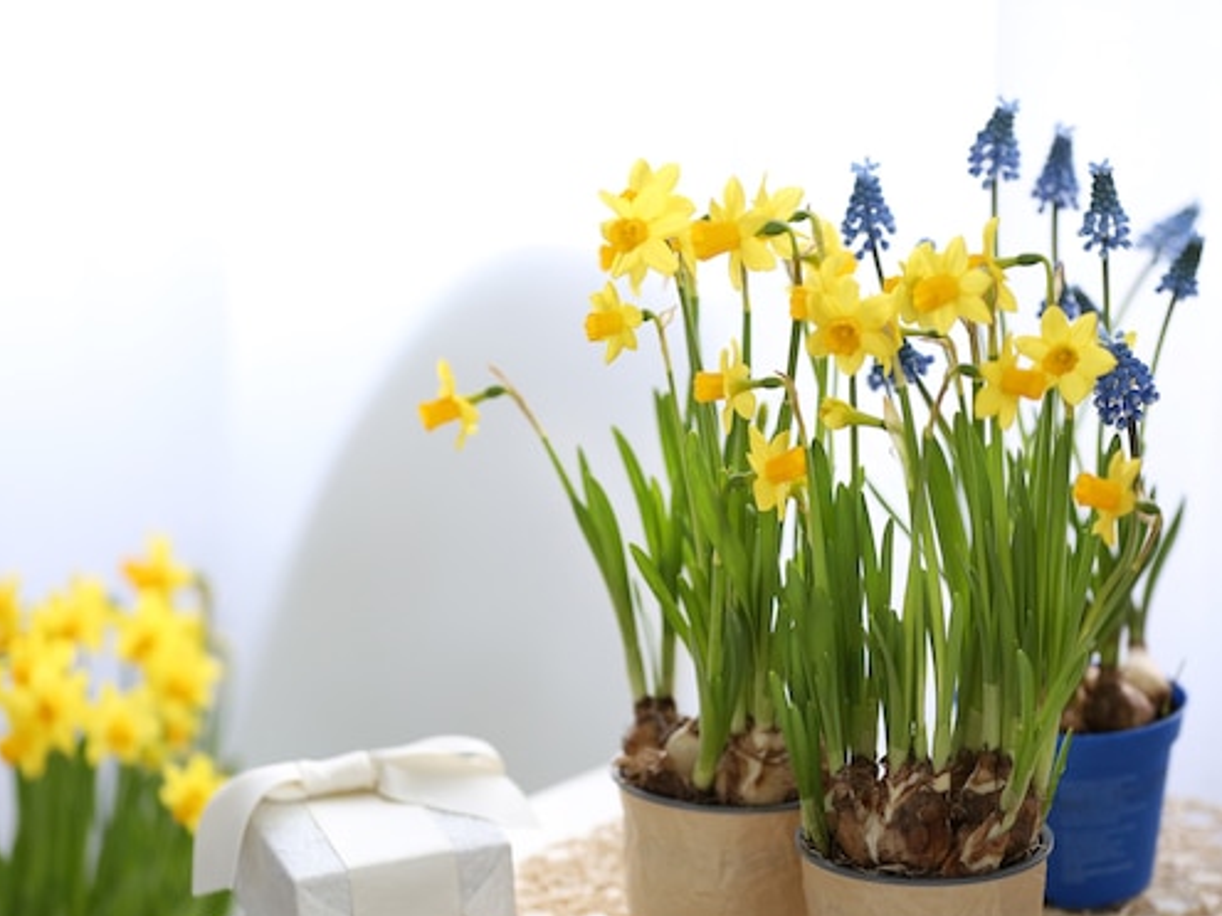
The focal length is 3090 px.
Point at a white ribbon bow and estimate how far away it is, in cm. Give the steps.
Location: (361, 774)
Opposite edges: (198, 823), (502, 766)
Span in pixels = √((502 − 198)² + (823 − 766)²) = 309 px
Actual span ≈ 14.0 cm
Depth = focal length × actual span ÷ span in pixels = 3090 × 14.0 ÷ 309 = 140.0 cm
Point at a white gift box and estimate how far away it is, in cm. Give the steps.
Location: (371, 865)
Opposite edges: (196, 865), (512, 865)
Span in pixels = 512 − 196 = 316 px
Actual span ≈ 13.6 cm
Depth = focal length × actual span ÷ span in pixels = 3090 × 13.6 ÷ 316 = 133.0 cm
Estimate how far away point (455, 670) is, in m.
1.824
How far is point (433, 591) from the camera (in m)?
1.833
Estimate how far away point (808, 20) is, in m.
1.687
